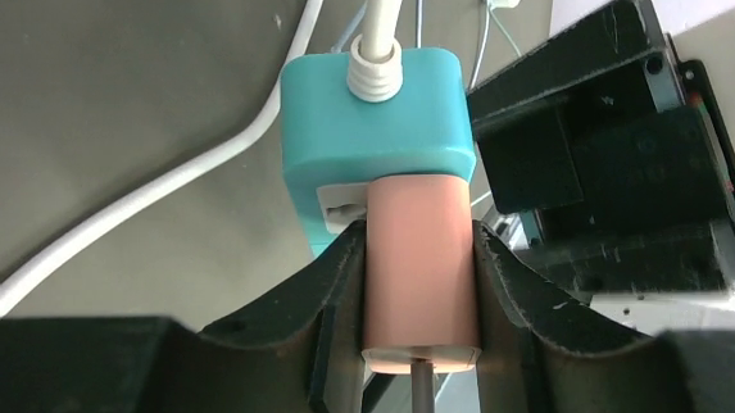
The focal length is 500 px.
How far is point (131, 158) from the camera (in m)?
0.18
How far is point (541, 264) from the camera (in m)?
0.18
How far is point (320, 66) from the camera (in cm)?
12.8
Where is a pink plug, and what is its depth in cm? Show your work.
Position in the image: (420, 285)
Edge pixels: (416, 176), (421, 360)
Apparent size = sqrt((421 - 416)^2 + (360 - 176)^2) = 184 px
Physical size: about 4.3 cm
Distance = focal length * physical size / apparent size = 500 * 4.3 / 184 = 11.7 cm
